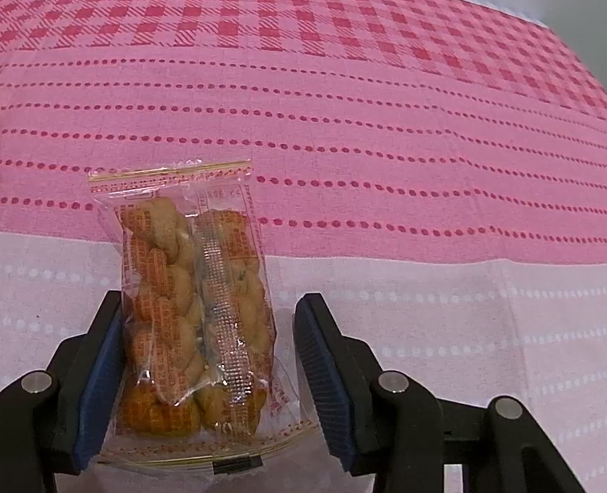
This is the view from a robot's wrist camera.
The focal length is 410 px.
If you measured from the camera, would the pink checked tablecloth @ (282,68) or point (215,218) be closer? Point (215,218).
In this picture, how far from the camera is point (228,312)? 103 millimeters.
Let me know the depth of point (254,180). 157 millimeters.
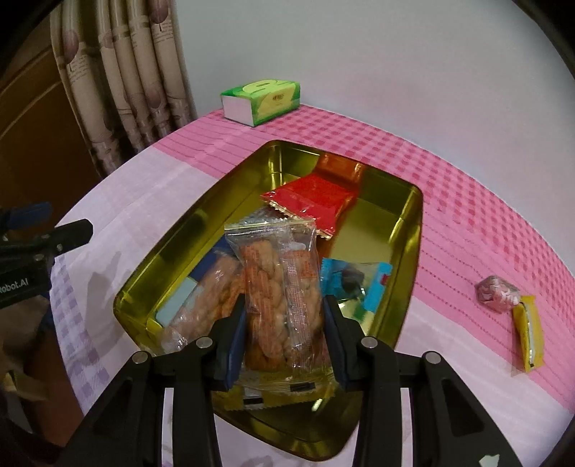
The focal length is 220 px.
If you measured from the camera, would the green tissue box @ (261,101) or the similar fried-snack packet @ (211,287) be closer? The similar fried-snack packet.
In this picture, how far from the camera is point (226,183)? 192 millimeters.
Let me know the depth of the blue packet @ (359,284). 153 millimeters.
